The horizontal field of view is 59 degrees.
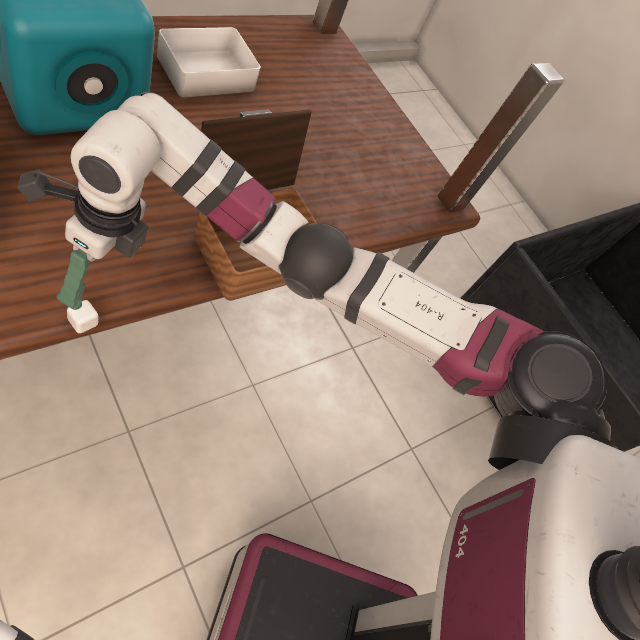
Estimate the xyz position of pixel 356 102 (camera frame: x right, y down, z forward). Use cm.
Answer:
(8.4, -49.8, 129.8)

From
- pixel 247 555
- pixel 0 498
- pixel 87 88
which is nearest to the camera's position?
pixel 87 88

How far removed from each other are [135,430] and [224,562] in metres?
0.42

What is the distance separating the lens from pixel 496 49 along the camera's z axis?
2549 mm

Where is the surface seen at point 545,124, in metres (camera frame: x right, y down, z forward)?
(0.975, -0.846, 2.451)

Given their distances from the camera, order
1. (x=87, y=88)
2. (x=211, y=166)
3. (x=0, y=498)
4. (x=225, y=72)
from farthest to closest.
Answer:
(x=0, y=498) → (x=225, y=72) → (x=87, y=88) → (x=211, y=166)

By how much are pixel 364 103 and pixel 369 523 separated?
112.3 cm

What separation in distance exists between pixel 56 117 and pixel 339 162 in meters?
0.53

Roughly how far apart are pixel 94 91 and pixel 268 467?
3.520 feet

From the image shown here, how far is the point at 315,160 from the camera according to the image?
115.3cm

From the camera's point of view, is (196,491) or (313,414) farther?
(313,414)

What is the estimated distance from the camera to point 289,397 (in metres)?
1.74

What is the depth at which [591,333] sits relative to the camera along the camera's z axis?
228.7 cm

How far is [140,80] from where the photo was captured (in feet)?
3.10

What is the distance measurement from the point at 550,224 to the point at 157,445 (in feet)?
6.45

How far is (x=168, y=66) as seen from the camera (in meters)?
1.12

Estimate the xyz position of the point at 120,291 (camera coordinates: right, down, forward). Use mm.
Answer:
(-303, -43, 861)

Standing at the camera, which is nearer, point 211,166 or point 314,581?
point 211,166

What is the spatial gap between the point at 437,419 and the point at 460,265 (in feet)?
2.32

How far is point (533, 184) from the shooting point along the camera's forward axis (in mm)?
2582

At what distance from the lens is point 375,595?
128.2cm

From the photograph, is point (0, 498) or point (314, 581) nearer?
point (314, 581)

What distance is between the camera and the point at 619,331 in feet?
7.70
